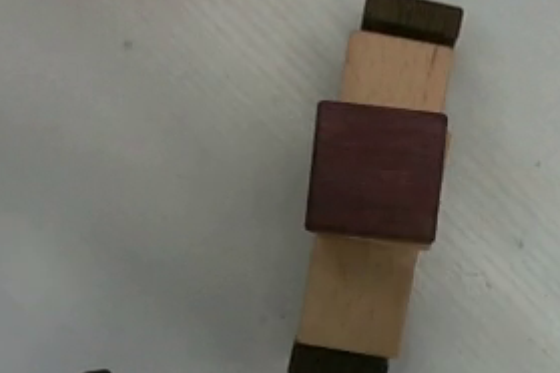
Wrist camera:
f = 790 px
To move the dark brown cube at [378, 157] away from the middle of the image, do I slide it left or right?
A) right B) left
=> A
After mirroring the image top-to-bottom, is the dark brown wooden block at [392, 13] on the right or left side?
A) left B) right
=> B
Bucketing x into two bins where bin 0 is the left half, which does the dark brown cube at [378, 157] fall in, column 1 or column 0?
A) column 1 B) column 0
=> A
